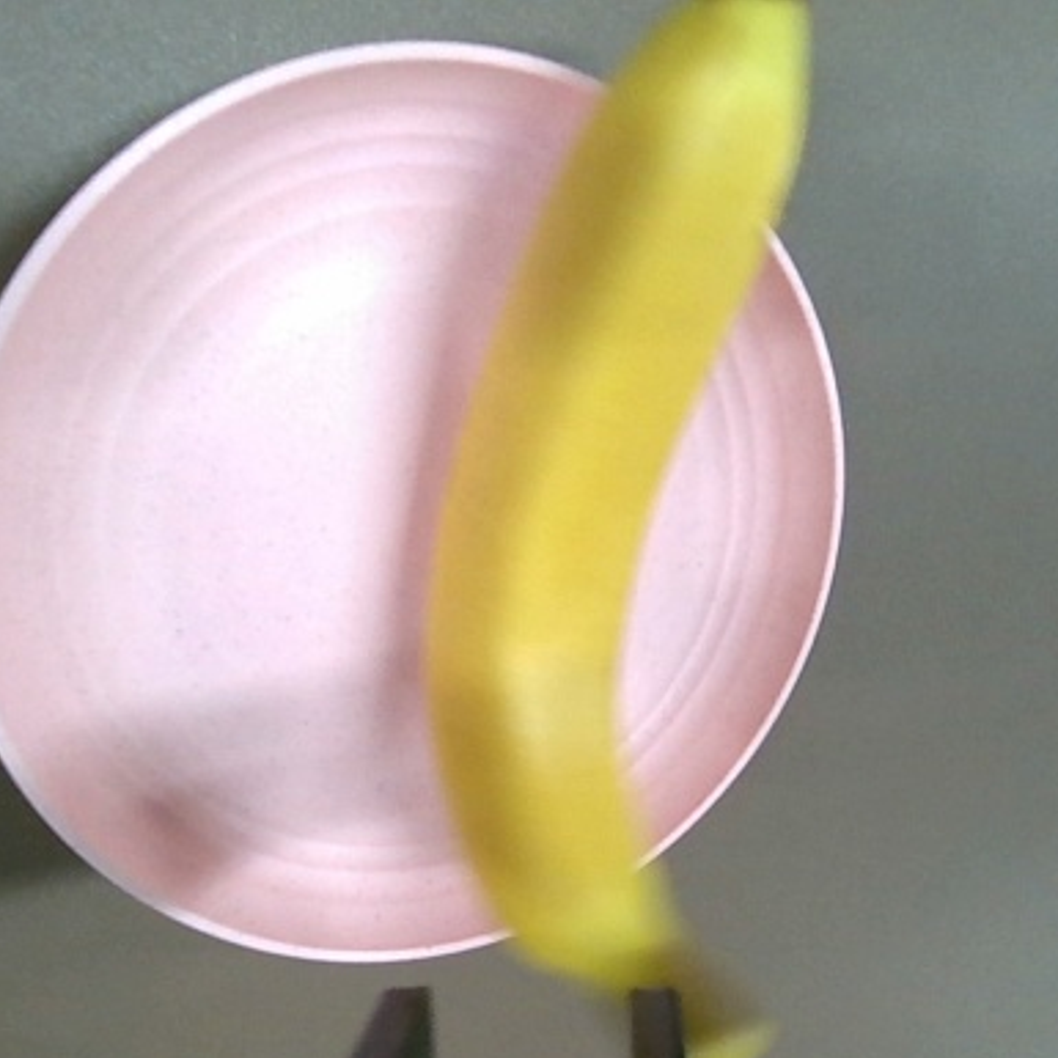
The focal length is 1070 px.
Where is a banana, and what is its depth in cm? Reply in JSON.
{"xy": [652, 237], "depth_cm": 16.2}
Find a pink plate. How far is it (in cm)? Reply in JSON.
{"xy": [223, 366], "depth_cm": 20.7}
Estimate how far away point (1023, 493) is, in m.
0.33
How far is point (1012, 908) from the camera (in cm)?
40.8
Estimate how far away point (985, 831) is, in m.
0.38
